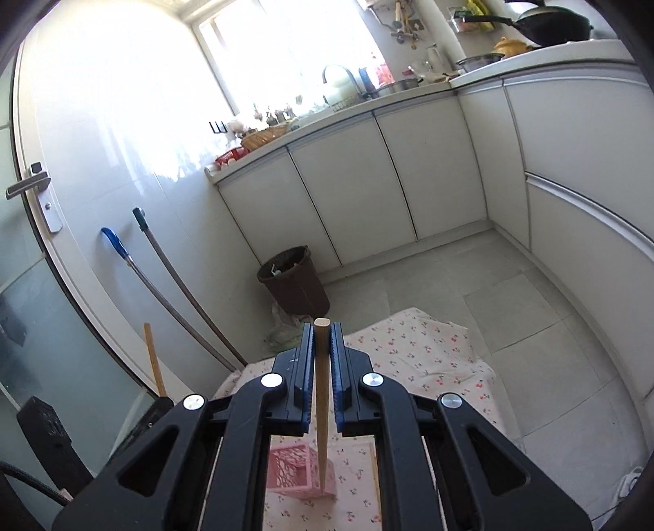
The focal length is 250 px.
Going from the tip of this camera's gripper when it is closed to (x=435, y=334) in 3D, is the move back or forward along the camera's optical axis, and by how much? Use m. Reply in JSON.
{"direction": "forward", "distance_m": 0.362}

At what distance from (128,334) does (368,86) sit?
1.607 metres

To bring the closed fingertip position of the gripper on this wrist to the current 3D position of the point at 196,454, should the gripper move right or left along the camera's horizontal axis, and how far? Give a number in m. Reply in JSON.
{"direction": "left", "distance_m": 0.034}

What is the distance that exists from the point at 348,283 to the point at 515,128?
1042 mm

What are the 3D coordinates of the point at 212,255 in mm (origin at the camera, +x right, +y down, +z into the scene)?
(-455, -59, 978)

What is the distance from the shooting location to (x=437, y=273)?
3.426ft

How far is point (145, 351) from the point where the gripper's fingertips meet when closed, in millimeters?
537

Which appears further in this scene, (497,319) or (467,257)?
(467,257)

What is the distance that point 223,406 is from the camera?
0.226ft

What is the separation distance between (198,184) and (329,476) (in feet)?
3.770

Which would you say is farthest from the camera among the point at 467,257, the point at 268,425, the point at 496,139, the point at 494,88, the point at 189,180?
the point at 467,257

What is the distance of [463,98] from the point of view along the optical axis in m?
0.745

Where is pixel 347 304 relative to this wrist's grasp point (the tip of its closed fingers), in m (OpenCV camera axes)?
(0.114, 0.121, 1.022)

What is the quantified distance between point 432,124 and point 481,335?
0.861 meters

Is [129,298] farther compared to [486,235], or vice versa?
[486,235]

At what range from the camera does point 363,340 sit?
0.554m

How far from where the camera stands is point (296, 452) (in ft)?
0.988

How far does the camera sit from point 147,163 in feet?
2.320

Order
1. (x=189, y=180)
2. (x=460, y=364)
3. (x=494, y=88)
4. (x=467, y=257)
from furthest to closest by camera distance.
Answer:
1. (x=467, y=257)
2. (x=189, y=180)
3. (x=494, y=88)
4. (x=460, y=364)

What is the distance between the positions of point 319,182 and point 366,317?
0.615 m

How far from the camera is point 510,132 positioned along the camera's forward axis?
565 mm

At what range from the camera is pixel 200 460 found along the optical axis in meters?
0.047

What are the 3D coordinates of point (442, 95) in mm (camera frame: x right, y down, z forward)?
(513, -750, 798)

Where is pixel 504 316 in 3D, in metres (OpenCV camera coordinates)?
(0.619, 0.159, 0.686)

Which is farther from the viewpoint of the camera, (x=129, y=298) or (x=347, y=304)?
(x=347, y=304)

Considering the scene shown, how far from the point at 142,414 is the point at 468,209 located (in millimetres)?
1426

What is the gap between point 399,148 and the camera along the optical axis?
3.127 feet
